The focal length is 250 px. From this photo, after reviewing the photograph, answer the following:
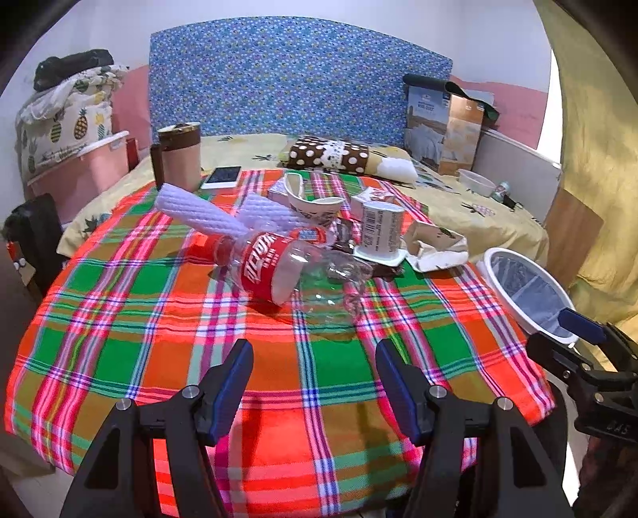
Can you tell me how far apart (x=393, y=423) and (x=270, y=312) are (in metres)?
0.136

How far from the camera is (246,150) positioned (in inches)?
39.47

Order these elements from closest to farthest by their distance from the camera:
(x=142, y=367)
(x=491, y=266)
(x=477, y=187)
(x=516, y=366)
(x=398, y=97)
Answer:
(x=142, y=367) → (x=516, y=366) → (x=491, y=266) → (x=477, y=187) → (x=398, y=97)

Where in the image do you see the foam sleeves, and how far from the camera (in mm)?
(199, 215), 226 mm

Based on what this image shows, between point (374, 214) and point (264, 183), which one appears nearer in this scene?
point (374, 214)

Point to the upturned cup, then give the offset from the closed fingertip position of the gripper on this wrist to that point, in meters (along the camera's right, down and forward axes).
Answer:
(379, 235), offset (0.068, -0.082, 0.125)

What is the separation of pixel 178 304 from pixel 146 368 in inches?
2.89

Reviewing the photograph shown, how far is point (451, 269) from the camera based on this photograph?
0.302m

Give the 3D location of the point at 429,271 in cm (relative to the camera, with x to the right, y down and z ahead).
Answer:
(13.5, -1.1, 27.4)

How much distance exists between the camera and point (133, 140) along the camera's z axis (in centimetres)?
92.9

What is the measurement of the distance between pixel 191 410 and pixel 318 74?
1586mm

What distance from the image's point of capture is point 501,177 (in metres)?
1.022

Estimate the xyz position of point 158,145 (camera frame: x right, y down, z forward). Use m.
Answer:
(-0.265, -0.225, 0.303)

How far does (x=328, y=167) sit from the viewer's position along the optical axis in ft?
2.637

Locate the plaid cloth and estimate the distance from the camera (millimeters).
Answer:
(120, 311), 184 millimeters

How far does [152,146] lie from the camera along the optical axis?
0.300 m

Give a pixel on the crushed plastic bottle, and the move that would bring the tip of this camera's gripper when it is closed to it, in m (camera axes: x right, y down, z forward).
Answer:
[287, 271], offset (-0.022, -0.041, 0.058)

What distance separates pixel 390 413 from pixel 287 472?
0.081 meters

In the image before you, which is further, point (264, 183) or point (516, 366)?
point (264, 183)

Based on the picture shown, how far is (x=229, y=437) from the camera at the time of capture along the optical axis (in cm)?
12.2

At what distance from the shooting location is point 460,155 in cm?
110.9

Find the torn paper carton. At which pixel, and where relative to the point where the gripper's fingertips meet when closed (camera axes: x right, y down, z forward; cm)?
[435, 247], offset (15.7, -7.8, 16.7)
